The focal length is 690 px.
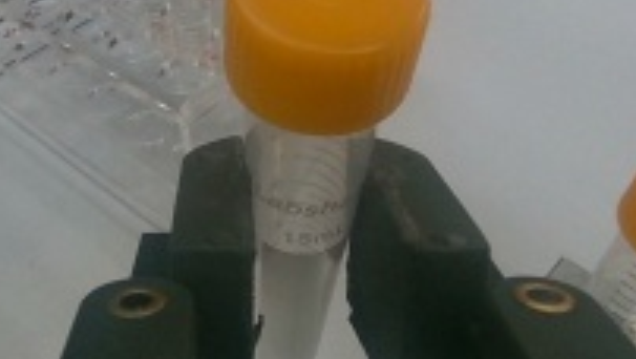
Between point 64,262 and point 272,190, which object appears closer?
point 272,190

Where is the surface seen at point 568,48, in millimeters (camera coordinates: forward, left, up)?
(348, -120, 63)

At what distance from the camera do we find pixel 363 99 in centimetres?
6.4

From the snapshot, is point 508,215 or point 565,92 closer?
point 508,215

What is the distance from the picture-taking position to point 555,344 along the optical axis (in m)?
0.068

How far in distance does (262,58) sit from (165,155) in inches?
9.06

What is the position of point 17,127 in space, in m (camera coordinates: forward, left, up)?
(0.295, 0.135, 0.023)

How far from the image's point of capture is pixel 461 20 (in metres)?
0.360

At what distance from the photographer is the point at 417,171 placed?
94 mm

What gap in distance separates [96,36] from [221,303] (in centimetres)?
18.2

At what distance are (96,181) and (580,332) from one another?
0.775 ft

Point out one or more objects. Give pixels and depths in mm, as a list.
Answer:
- orange cap (325, 23): 60 mm

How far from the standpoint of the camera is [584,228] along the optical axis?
0.894ft

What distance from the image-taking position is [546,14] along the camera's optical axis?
366mm

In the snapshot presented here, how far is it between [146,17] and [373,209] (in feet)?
0.574

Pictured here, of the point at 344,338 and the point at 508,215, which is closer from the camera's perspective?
the point at 344,338

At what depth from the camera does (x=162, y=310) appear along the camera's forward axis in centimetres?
7.0

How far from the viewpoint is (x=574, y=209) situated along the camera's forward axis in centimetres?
27.9
